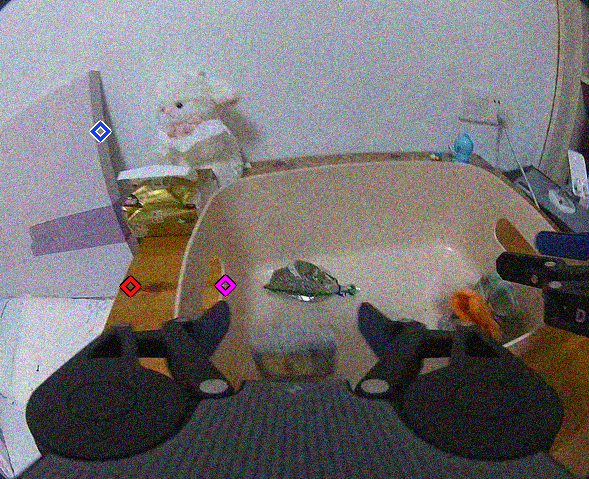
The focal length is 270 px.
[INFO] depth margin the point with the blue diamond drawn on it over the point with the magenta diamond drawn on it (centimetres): 19.2
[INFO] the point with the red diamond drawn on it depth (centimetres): 31.5
